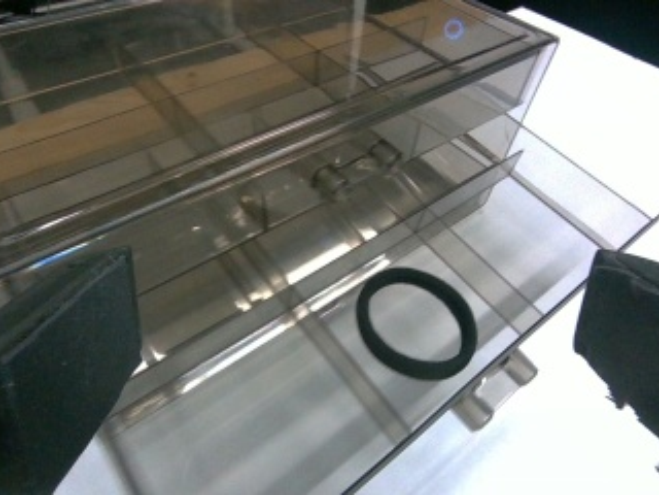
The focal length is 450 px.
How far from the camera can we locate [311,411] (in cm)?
18.9

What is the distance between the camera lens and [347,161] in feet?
0.514

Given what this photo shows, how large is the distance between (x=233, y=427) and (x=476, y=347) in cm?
11.8

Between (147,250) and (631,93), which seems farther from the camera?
(631,93)

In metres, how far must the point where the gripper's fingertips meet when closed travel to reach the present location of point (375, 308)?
0.112

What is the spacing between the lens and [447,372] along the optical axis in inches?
8.05

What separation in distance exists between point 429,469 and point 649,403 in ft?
0.408

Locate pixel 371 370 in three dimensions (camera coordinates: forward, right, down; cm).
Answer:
(20.3, 1.9, 5.6)

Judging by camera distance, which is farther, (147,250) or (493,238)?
(493,238)

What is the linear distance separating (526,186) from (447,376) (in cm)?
10.6

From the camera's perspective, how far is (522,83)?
0.675 feet

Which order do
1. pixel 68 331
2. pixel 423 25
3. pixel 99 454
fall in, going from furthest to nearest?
pixel 423 25
pixel 99 454
pixel 68 331

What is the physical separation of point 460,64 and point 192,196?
121 mm

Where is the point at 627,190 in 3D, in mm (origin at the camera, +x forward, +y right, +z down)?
(298, 195, -37)

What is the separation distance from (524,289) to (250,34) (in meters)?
0.195

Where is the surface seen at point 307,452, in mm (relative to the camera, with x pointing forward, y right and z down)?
(179, -9, 82)

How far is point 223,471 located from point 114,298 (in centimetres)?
12.2

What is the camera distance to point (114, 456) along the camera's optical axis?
0.559 feet

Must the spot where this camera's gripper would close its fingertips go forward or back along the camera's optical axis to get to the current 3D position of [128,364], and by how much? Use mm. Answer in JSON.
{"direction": "back", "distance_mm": 30}

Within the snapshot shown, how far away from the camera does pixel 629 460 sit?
188mm

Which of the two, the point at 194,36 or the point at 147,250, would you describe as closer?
the point at 147,250

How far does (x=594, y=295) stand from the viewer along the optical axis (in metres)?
0.084

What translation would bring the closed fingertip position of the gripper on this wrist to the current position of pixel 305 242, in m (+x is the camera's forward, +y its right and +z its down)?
(0.069, -0.016, -0.010)

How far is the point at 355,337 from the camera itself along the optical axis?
0.694ft

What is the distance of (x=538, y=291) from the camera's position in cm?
23.9

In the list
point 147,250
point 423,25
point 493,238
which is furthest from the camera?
point 493,238

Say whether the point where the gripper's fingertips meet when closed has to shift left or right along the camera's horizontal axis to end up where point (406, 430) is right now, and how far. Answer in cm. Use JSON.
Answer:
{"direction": "right", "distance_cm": 2.6}
